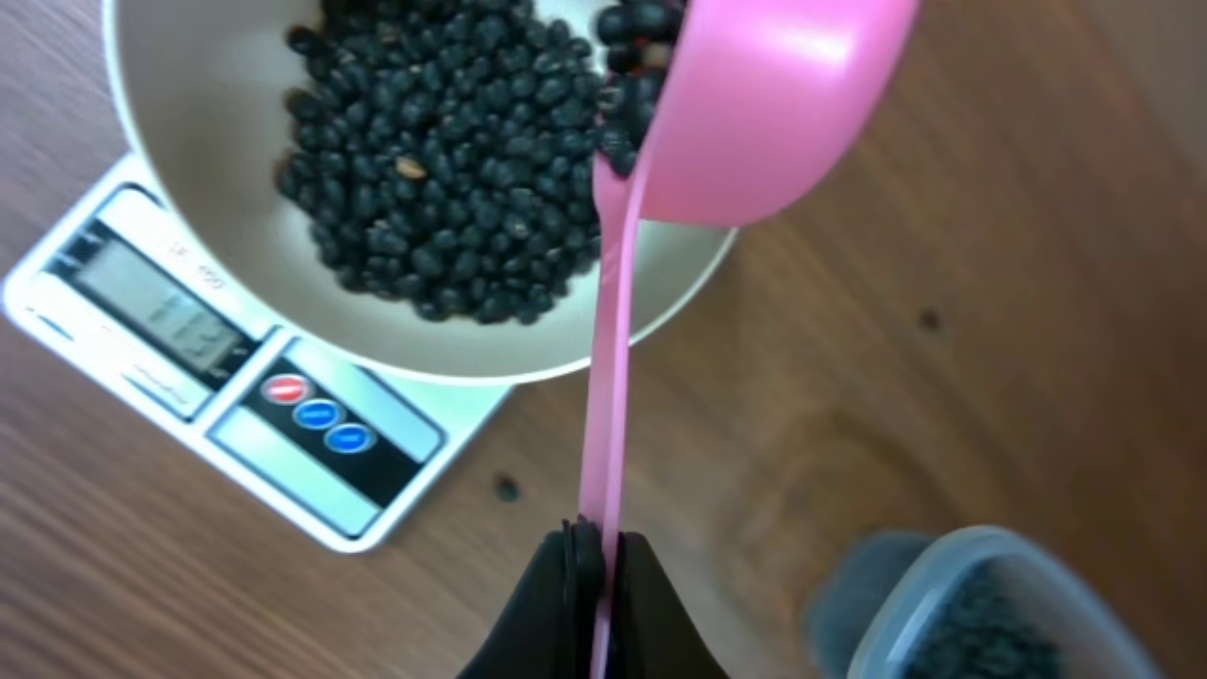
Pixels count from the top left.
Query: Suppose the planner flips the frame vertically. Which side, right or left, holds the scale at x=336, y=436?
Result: left
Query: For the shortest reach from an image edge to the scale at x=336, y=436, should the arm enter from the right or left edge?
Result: left
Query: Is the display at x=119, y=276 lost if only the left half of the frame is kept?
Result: no
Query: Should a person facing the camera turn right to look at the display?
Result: yes
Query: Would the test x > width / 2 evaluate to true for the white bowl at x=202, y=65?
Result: no
